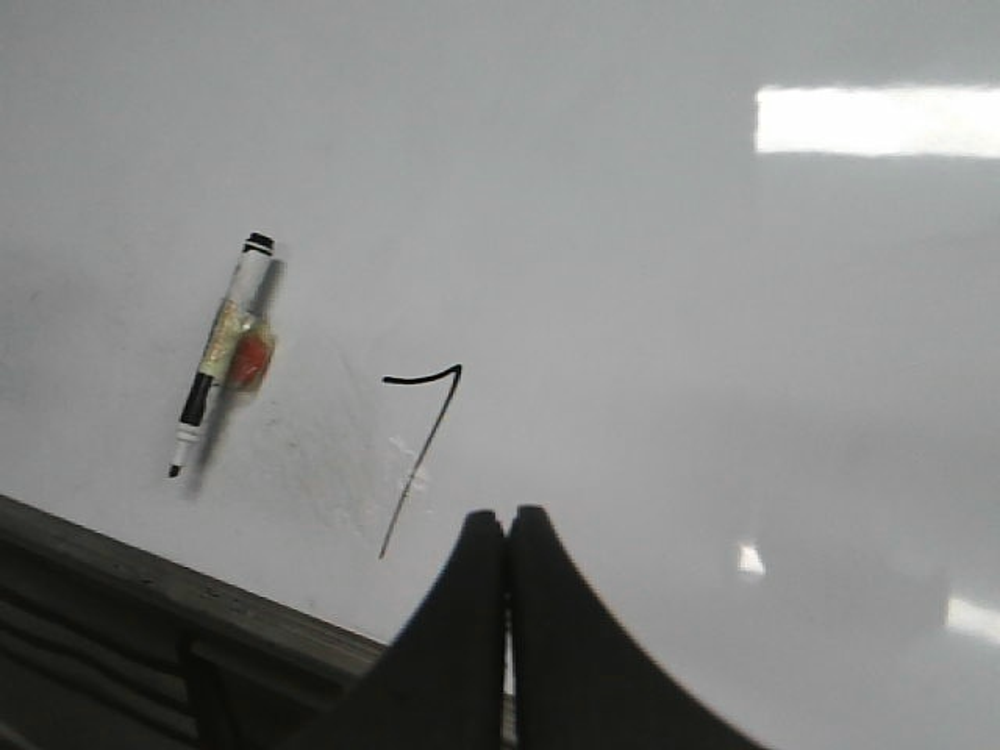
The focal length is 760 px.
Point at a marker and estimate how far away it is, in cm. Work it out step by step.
Position in the image: (235, 316)
Edge pixels: (172, 477), (266, 238)
Apparent size = sqrt((266 - 172)**2 + (477 - 238)**2) = 257 px
Real size ~ 13.7 cm
Depth = focal length * real size / apparent size = 760 * 13.7 / 257 = 40.5 cm
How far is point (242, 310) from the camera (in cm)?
41.0
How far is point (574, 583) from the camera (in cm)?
8.9
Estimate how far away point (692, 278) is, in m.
0.335
